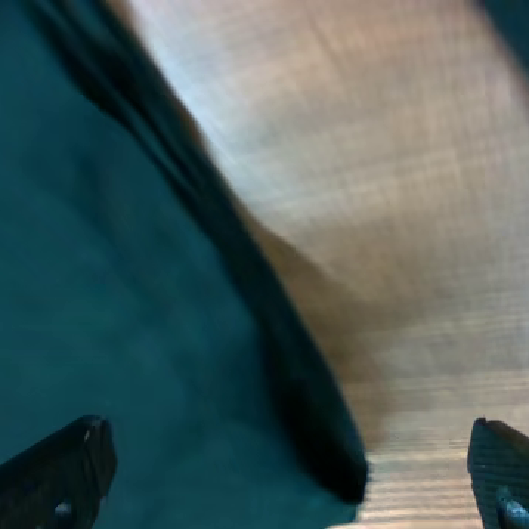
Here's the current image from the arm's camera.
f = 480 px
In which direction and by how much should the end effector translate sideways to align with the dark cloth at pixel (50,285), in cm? Best guess: 8 cm to the left.
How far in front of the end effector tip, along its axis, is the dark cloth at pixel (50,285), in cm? 8 cm.
